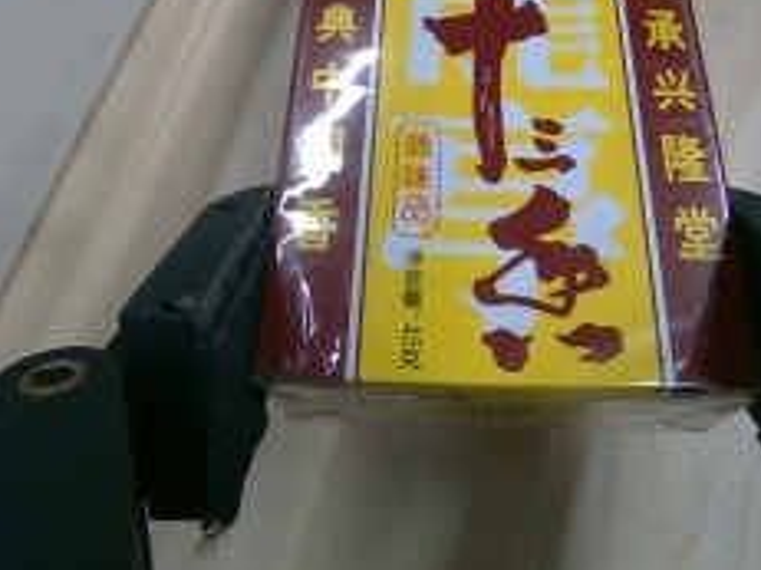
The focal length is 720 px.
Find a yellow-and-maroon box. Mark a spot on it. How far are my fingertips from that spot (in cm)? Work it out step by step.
Where the fingertips would meet: at (492, 239), depth ≈ 11.4 cm
Yellow-and-maroon box: at (505, 281), depth ≈ 7.9 cm
Ahead = object depth - fingertip depth = 7.9 - 11.4 = -3.5 cm
Right of the fingertips ≈ -0.1 cm
Down from the fingertips ≈ 0.2 cm
Total distance = √(ahead² + right² + down²) = √((-3.5)² + (-0.1)² + 0.2²) = 3.5 cm
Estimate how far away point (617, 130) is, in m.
0.086
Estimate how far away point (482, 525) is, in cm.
12.3
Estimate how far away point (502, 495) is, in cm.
12.5
